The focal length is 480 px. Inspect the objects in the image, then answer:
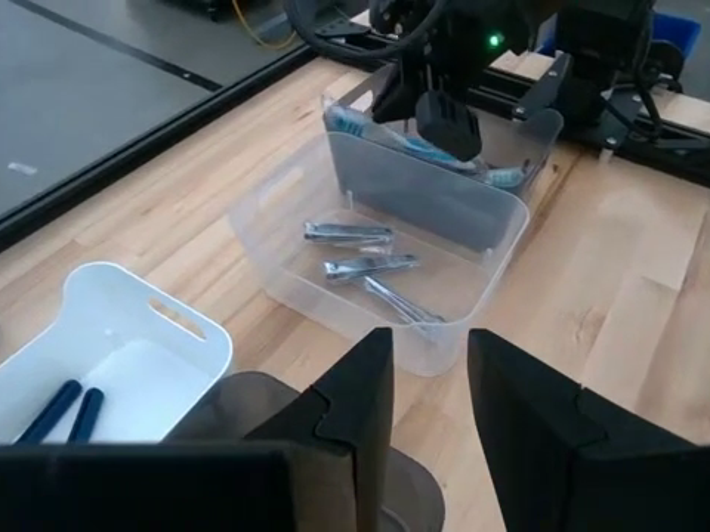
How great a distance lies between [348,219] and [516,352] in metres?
0.38

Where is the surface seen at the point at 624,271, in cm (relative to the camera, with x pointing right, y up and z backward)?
(24.2, -0.5, -41.1)

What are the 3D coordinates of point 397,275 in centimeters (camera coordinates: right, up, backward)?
(3.7, -0.8, -41.6)

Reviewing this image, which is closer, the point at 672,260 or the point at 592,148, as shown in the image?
the point at 672,260

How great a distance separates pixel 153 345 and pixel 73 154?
2.00m

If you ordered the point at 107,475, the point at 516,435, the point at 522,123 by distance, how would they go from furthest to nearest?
the point at 522,123, the point at 516,435, the point at 107,475

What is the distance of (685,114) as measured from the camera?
567 millimetres

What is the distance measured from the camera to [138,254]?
44.6 centimetres

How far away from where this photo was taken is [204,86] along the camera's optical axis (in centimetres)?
236.8

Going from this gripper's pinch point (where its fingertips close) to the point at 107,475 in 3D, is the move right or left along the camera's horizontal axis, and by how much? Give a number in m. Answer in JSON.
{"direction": "left", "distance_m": 0.036}

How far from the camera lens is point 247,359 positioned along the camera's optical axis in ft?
1.21

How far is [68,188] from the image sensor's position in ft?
1.59

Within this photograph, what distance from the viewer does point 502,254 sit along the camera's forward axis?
39.9 cm

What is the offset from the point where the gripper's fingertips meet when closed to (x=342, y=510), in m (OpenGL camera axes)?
(-0.020, -0.008, 0.053)

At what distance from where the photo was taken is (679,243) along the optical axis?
43.2 cm

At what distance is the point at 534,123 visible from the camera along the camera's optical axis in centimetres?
50.4

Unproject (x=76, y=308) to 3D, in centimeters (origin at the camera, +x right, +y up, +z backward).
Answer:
(-18.6, -2.8, -33.3)

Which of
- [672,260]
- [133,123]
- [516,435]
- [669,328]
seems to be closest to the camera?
[516,435]

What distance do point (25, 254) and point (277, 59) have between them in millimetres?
390

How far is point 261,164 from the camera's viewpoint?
527 mm

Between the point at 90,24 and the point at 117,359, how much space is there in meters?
3.19

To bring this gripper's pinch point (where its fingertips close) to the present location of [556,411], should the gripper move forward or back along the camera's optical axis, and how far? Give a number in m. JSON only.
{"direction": "back", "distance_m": 0.044}

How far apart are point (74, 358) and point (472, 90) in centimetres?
51.1

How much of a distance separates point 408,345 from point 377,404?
0.25 meters

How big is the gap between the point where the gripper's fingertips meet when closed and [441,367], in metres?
0.25

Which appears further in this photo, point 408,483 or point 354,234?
point 354,234
